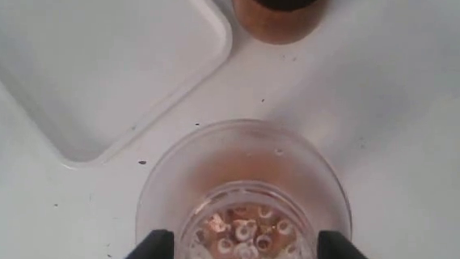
**left/right distance from the fingertips to the wooden cup**
22 millimetres right

**how much further forward from the fingertips to the wooden cup**
around 174 millimetres

**How far above or below the gripper's pointing line does the wooden cup sit in the in-hand camera?**
54 millimetres up

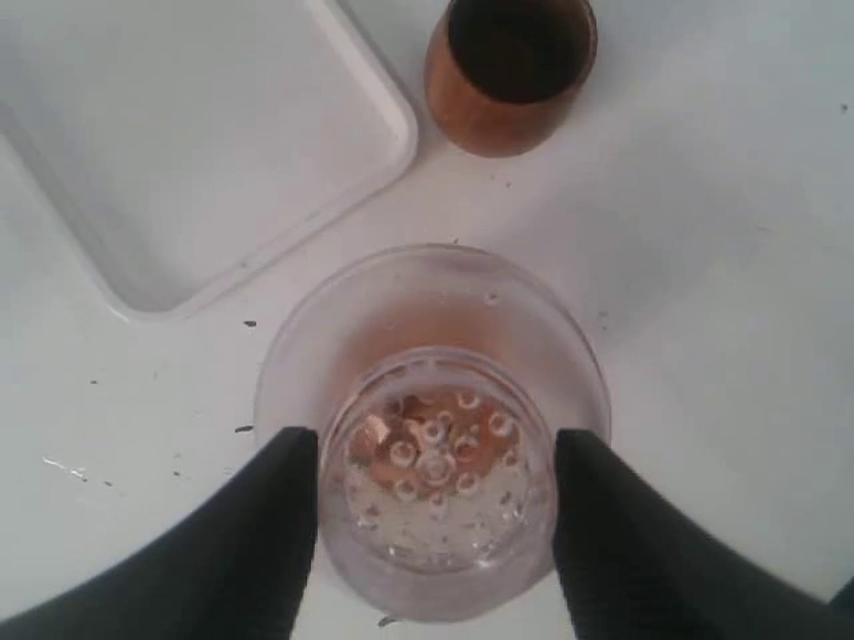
**left/right distance from the fingertips to the wooden cup**
38 millimetres right

**how much further forward from the fingertips to the wooden cup**
around 228 millimetres

**How far above or below the gripper's pointing line does the wooden cup sit in the in-hand camera?**
62 millimetres up

